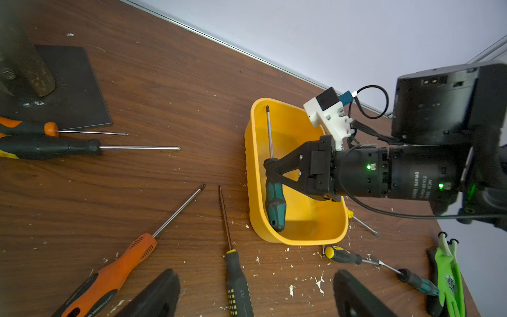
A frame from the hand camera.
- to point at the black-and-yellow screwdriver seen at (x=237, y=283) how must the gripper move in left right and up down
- Go 21 mm to the left and 134 mm down.
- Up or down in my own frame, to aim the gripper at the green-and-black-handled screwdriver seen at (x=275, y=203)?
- For pointing at the green-and-black-handled screwdriver seen at (x=275, y=203), the required vertical shift in the gripper frame is down.
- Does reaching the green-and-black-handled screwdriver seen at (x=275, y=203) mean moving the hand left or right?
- The answer is right.
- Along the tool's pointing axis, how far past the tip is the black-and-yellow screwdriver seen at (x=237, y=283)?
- 80 mm forward.
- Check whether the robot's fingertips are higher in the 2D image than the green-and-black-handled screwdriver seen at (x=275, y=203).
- No.
